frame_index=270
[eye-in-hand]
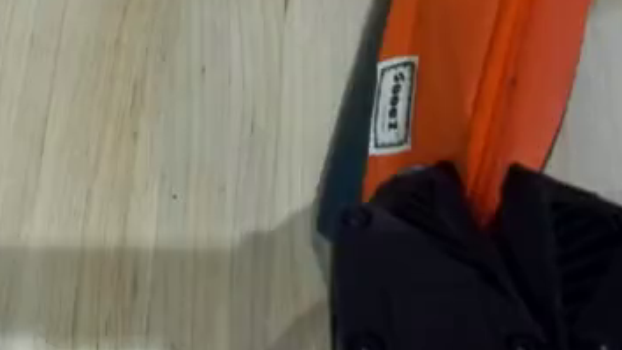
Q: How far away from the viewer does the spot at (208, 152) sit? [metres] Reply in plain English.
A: The z-distance from the camera to the spot at (208, 152) is 0.261 metres.
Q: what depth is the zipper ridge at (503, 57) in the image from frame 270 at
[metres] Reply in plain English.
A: The zipper ridge at (503, 57) in the image from frame 270 is at a depth of 0.194 metres.
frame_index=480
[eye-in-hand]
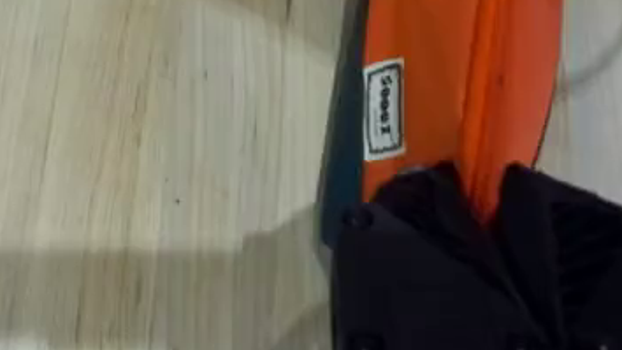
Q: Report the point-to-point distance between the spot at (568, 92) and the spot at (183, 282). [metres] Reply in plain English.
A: The estimated distance from the spot at (183, 282) to the spot at (568, 92) is 0.198 metres.
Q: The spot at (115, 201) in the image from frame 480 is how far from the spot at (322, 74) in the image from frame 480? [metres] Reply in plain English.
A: From the spot at (322, 74) in the image from frame 480 to the spot at (115, 201) in the image from frame 480 it is 0.102 metres.
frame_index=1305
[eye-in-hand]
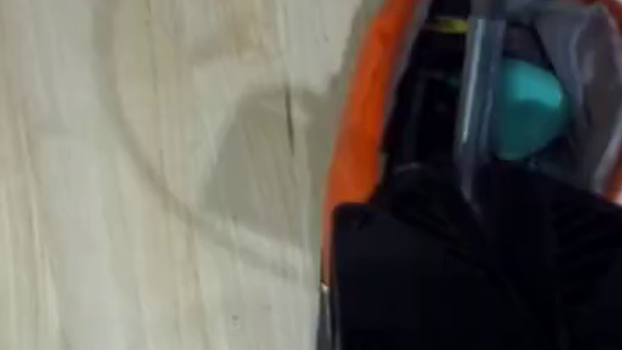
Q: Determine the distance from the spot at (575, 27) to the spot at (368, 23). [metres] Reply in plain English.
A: Measured in 3D, the distance from the spot at (575, 27) to the spot at (368, 23) is 0.097 metres.
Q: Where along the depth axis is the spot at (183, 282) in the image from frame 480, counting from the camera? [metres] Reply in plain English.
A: The distance between the lens and the spot at (183, 282) in the image from frame 480 is 0.250 metres.
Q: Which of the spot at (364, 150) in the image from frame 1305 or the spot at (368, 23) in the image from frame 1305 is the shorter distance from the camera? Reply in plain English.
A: Of the spot at (368, 23) in the image from frame 1305 and the spot at (364, 150) in the image from frame 1305, the one nearer the lens is the spot at (364, 150) in the image from frame 1305.
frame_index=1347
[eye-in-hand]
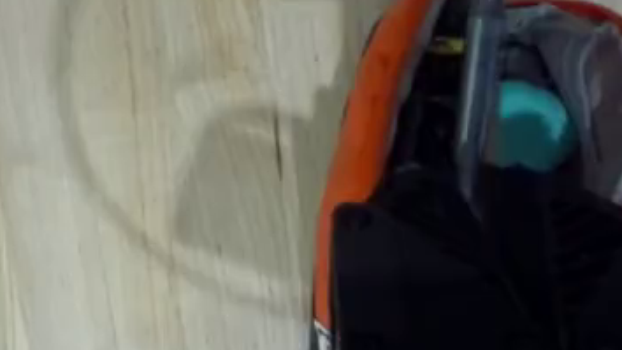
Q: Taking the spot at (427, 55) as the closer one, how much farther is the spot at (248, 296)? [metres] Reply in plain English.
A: The range offset of the spot at (248, 296) beyond the spot at (427, 55) is 0.095 metres.
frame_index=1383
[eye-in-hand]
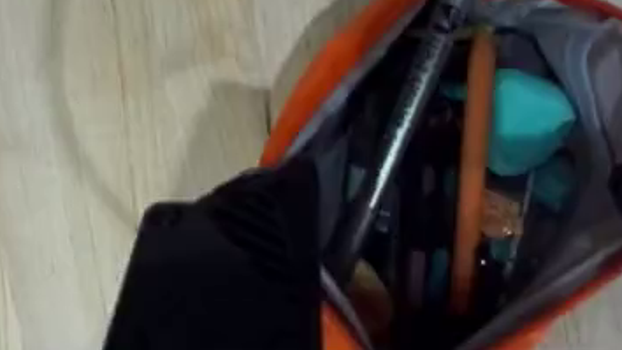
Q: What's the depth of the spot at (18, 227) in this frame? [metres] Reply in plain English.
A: From the lens, the spot at (18, 227) is about 0.315 metres away.
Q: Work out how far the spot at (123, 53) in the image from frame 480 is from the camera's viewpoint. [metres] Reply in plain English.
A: The camera depth at the spot at (123, 53) in the image from frame 480 is 0.264 metres.
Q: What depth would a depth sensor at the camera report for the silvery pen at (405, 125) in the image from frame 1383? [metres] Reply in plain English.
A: Judging by eye, the silvery pen at (405, 125) in the image from frame 1383 is 0.249 metres from the camera.
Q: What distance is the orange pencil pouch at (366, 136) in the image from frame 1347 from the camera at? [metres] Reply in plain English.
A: The orange pencil pouch at (366, 136) in the image from frame 1347 sits 0.210 metres from the camera.
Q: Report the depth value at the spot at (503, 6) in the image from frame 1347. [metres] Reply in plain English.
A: Relative to the camera, the spot at (503, 6) in the image from frame 1347 sits at a depth of 0.198 metres.
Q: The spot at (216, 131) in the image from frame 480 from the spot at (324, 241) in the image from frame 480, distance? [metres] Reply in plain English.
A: The distance from the spot at (216, 131) in the image from frame 480 to the spot at (324, 241) in the image from frame 480 is 0.063 metres.
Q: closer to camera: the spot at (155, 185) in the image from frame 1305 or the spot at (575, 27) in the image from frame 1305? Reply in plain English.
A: Of the spot at (155, 185) in the image from frame 1305 and the spot at (575, 27) in the image from frame 1305, nearest the camera position is the spot at (575, 27) in the image from frame 1305.
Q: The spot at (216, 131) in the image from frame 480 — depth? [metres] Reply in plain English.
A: The depth of the spot at (216, 131) in the image from frame 480 is 0.265 metres.
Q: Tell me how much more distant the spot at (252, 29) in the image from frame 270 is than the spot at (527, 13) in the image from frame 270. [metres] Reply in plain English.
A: The depth gap between the spot at (527, 13) in the image from frame 270 and the farther spot at (252, 29) in the image from frame 270 is 0.078 metres.
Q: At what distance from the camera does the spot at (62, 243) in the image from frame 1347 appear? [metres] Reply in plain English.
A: Seen from the camera, the spot at (62, 243) in the image from frame 1347 lies at a depth of 0.318 metres.
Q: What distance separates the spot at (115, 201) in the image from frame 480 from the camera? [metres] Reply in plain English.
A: Looking through the camera, the spot at (115, 201) in the image from frame 480 is about 0.251 metres away.
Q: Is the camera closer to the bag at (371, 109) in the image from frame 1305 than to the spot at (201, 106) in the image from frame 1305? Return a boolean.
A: true
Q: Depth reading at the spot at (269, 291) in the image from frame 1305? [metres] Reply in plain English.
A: Along the camera's viewing axis, the spot at (269, 291) in the image from frame 1305 is 0.338 metres out.
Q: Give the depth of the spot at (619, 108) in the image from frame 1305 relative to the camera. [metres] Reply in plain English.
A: In camera coordinates, the spot at (619, 108) in the image from frame 1305 has a depth of 0.218 metres.
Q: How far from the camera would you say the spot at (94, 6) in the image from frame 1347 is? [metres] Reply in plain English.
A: From the lens, the spot at (94, 6) in the image from frame 1347 is about 0.291 metres away.
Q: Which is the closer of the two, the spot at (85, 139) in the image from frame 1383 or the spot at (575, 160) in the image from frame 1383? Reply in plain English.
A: For the spot at (85, 139) in the image from frame 1383 versus the spot at (575, 160) in the image from frame 1383, closer to the camera is the spot at (575, 160) in the image from frame 1383.
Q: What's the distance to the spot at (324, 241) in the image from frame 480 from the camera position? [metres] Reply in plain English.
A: The distance from the camera to the spot at (324, 241) in the image from frame 480 is 0.263 metres.
